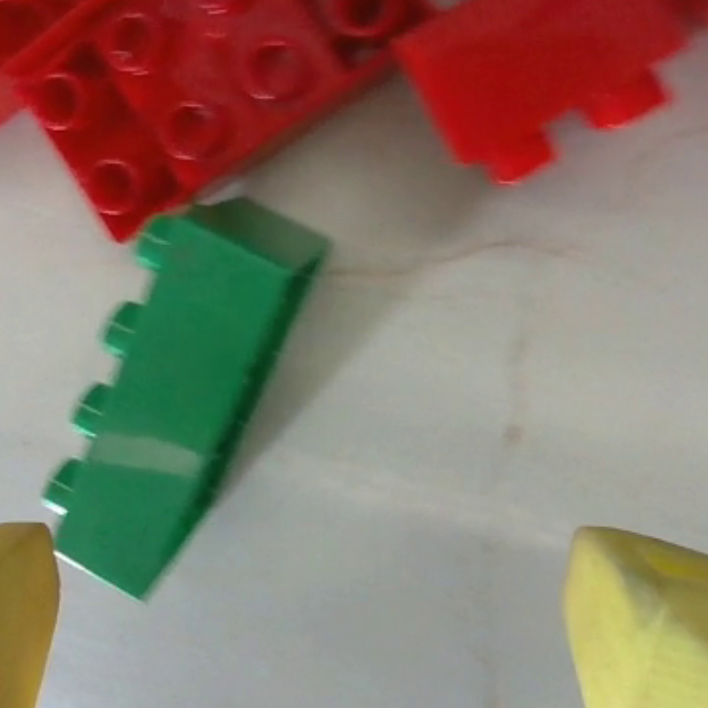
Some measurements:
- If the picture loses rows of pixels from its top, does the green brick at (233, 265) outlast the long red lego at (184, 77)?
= yes
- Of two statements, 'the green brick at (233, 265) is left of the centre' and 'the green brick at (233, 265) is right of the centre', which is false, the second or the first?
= the second
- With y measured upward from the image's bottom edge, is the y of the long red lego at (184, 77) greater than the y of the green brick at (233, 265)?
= yes
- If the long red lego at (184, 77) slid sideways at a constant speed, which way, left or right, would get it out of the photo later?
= right
